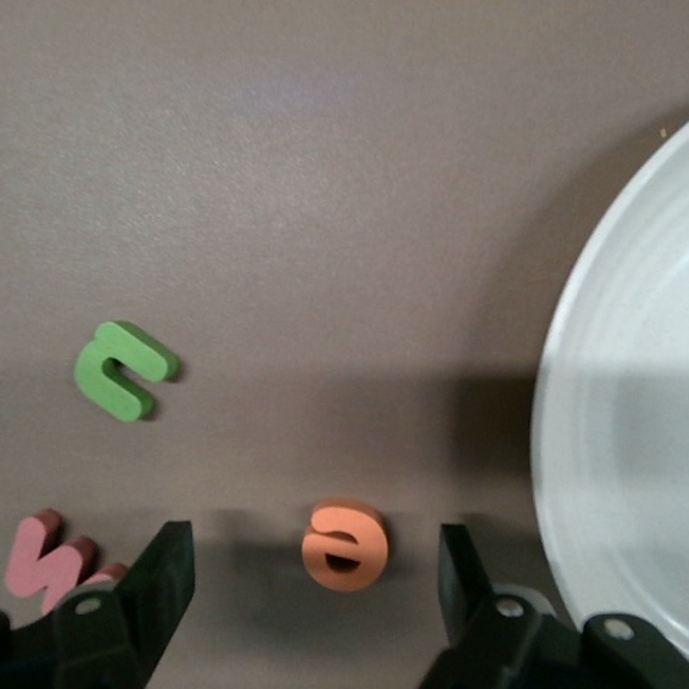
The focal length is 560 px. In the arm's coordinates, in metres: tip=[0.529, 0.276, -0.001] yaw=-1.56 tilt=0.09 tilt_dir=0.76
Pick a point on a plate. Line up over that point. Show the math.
Plate: at (673, 422)
Spot straight below the gripper: (320, 548)
Gap right in the image: about 0.100 m
Gap up in the image: about 0.038 m
Image right, in the arm's axes = (cos(yaw), sin(yaw)) = (cos(-1.56), sin(-1.56)) = (0.011, -1.000)
Image up, in the arm's axes = (-sin(yaw), cos(yaw)) = (1.000, 0.011)
Move = gap right * image right + gap up * image up = 0.100 * (0.011, -1.000) + 0.038 * (1.000, 0.011) = (0.039, -0.100) m
Goal = tip + move = (0.529, 0.276) + (0.039, -0.100) = (0.568, 0.176) m
Length of the move = sqrt(0.039^2 + (-0.100)^2) = 0.107 m
Already lined up (within 0.02 m)? 0.107 >= 0.02, so no
